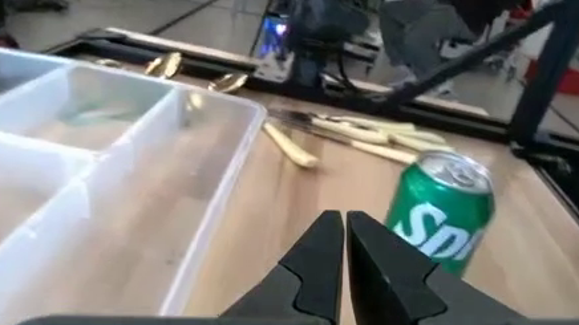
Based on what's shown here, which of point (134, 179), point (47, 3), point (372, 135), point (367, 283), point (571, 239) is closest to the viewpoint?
point (367, 283)

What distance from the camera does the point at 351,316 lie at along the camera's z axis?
319 millimetres

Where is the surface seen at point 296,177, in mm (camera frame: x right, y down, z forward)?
(9, 16, 483)

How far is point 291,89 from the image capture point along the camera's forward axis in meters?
0.704

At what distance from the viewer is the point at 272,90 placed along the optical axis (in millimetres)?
709

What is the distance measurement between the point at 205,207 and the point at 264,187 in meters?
0.074

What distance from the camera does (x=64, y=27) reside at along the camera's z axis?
3.183m

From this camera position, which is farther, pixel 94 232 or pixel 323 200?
pixel 323 200

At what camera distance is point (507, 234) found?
0.454 meters

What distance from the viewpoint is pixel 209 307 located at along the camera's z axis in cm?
30.5

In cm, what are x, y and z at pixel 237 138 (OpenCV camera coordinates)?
(-6.0, -2.8, 49.8)

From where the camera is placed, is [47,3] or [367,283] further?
[47,3]

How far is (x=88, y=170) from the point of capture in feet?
1.065

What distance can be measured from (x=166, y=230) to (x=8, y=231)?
11.4 centimetres

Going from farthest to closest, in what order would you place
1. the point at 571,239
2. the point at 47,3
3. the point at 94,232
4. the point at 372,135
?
1. the point at 47,3
2. the point at 372,135
3. the point at 571,239
4. the point at 94,232

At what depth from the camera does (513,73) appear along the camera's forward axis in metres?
4.156

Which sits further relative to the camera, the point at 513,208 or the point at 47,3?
the point at 47,3

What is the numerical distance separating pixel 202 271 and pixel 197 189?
11.0 cm

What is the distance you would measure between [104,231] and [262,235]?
129mm

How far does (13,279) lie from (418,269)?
270 millimetres

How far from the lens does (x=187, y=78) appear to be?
69.8 centimetres

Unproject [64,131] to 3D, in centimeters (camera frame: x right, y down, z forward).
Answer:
(-24.4, -3.3, 47.4)
